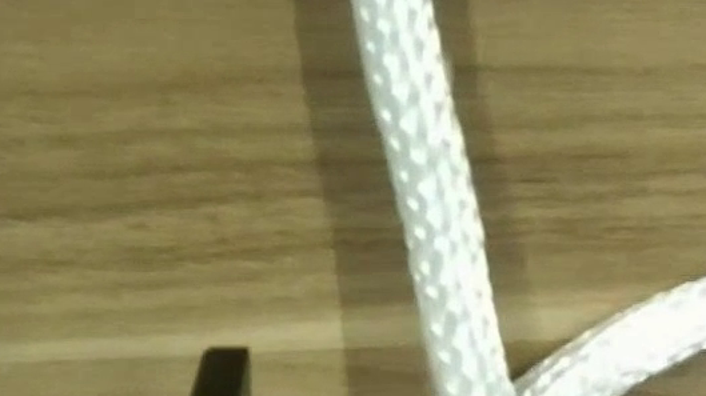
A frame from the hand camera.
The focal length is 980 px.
Query: Tell me the distance from the viewpoint to the surface at (498, 178). Use centimeters.
Result: 19.1
Query: Tell me the distance between the surface at (498, 178) and the surface at (598, 298). Use centimeters.
Result: 3.3
Query: What's the camera's distance to the surface at (623, 379) (centimeters)?
Result: 18.9
Query: Is distance camera to the surface at (554, 346) smaller than 40 cm? Write 1 for yes and 0 for no.
Result: 1
Query: How far back from the lens is the surface at (598, 298) (centimeters)?
Result: 19.9
Query: If you measured straight from the surface at (623, 379) to the surface at (267, 226) with a ruler, what would you get (centimeters)?
Result: 7.5
